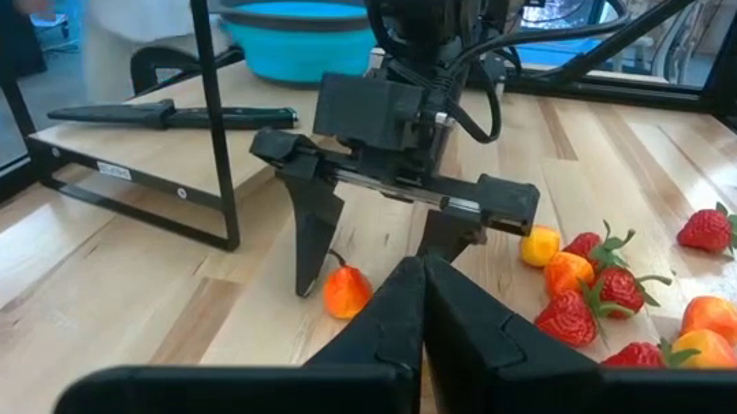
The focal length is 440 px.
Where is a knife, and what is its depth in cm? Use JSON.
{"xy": [157, 116], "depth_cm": 37.1}
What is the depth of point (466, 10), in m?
0.229
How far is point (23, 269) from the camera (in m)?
0.290
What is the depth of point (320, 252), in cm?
28.9
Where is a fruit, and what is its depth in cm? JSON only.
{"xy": [714, 228], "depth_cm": 34.2}
